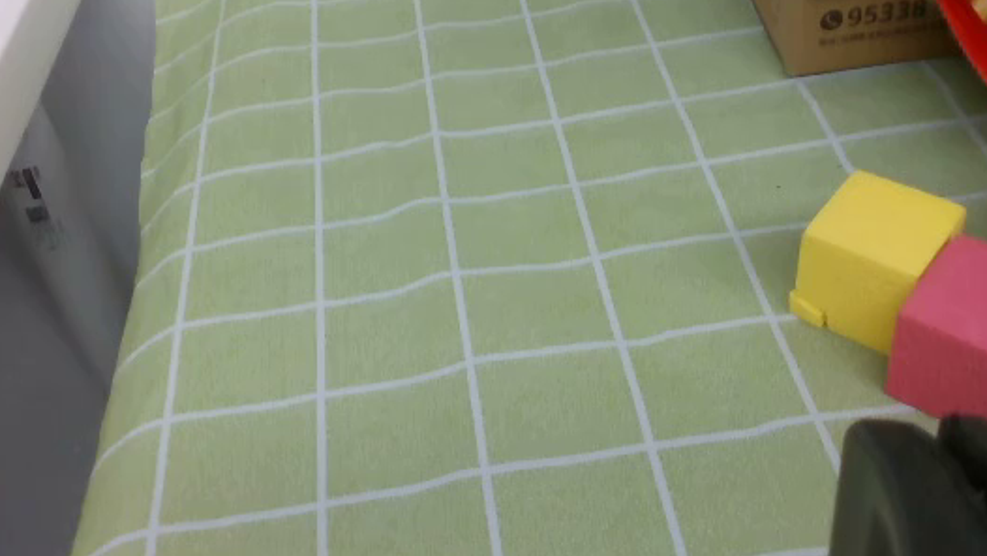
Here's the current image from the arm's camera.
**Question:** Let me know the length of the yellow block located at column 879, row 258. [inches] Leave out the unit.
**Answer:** 2.0

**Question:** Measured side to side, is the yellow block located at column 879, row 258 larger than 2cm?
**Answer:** yes

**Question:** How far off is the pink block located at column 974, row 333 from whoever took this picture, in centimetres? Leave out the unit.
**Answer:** 30.9

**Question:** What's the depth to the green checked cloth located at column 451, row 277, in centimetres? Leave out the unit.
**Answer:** 40.0

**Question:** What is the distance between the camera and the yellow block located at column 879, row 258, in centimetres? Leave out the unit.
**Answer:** 33.4

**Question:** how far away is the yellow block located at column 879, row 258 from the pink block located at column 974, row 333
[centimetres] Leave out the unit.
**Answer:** 3.6

